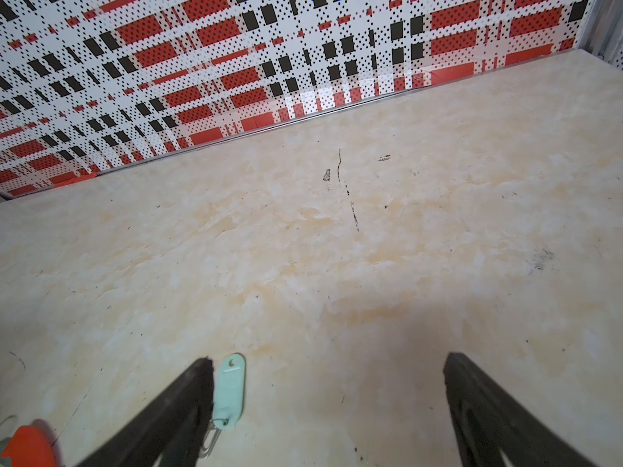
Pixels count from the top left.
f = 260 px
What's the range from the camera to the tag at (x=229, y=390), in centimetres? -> 21.1cm.
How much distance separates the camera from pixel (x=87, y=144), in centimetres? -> 57.3cm.
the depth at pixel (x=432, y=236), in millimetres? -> 239mm.
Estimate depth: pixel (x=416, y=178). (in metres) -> 0.288m.
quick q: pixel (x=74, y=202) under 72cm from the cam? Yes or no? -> Yes.
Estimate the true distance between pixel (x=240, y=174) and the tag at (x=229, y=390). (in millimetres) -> 278mm.
